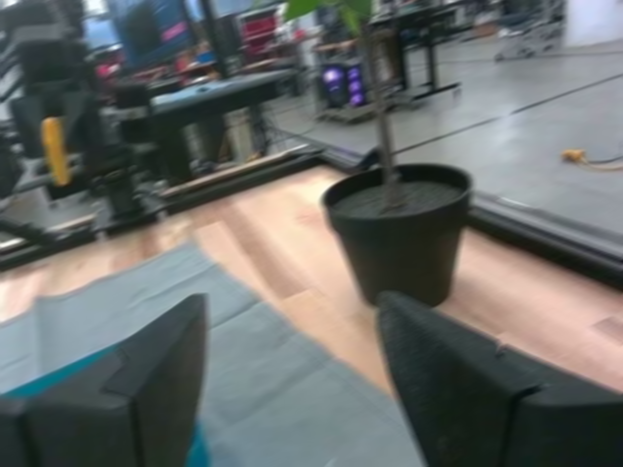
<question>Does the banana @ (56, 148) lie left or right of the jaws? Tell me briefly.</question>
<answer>Left, no doubt.</answer>
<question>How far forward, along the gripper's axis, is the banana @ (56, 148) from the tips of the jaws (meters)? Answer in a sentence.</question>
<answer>It's 0.247 m.</answer>
